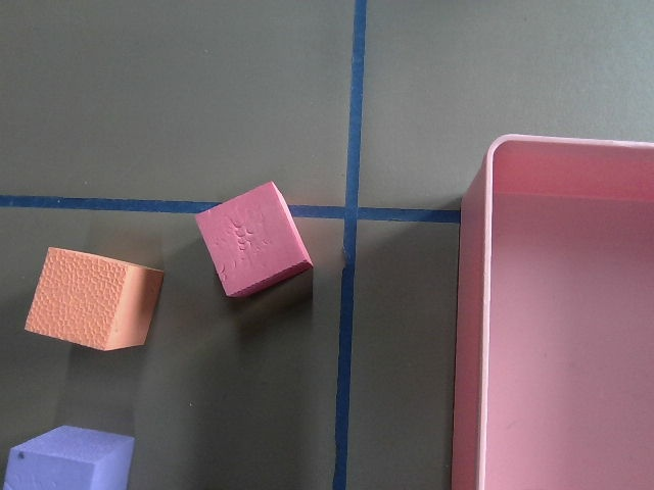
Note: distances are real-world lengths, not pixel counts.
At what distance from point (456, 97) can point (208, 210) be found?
220mm

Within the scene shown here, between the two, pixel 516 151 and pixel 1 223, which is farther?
pixel 1 223

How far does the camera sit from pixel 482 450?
260 mm

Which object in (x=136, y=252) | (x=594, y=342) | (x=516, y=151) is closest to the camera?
(x=516, y=151)

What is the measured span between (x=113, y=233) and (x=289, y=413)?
20.5 centimetres

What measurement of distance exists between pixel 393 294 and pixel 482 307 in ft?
0.355

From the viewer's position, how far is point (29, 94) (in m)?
0.409

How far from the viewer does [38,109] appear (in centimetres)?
40.7

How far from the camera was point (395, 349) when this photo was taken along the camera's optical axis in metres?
0.367

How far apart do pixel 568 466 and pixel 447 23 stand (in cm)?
36.1

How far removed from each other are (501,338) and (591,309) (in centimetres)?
7.2

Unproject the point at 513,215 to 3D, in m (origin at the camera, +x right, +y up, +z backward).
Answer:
(0.146, 0.022, -0.372)

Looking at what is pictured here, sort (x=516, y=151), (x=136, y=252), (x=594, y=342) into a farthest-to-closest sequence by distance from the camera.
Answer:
(x=136, y=252) → (x=594, y=342) → (x=516, y=151)

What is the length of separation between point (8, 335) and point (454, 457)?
365mm

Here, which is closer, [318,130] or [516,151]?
[516,151]

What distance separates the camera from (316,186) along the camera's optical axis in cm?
38.6

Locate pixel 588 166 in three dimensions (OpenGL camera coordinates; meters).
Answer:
(0.171, 0.051, -0.312)

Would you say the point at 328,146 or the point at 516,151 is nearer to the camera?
the point at 516,151

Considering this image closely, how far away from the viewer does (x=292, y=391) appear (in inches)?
14.48

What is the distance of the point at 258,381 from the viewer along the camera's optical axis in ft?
1.214

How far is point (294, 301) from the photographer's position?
37.6 centimetres

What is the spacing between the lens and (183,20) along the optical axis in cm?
41.0

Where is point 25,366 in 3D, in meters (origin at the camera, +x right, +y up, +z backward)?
(-0.246, -0.100, -0.381)
